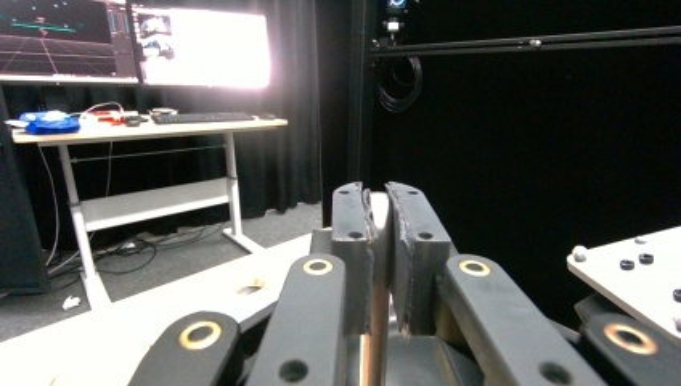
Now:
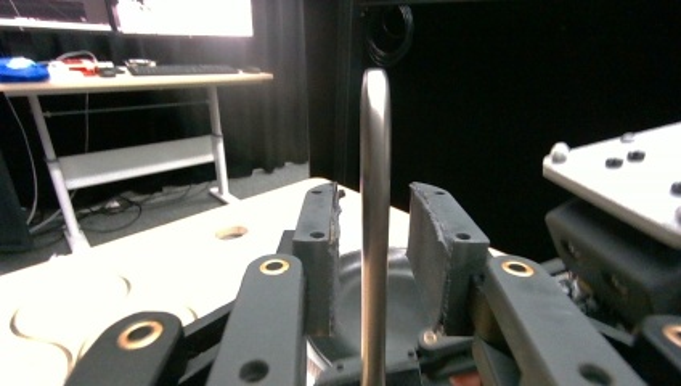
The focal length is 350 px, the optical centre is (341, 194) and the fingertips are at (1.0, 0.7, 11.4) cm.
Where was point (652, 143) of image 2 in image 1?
[661, 245]
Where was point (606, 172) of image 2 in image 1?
[620, 273]
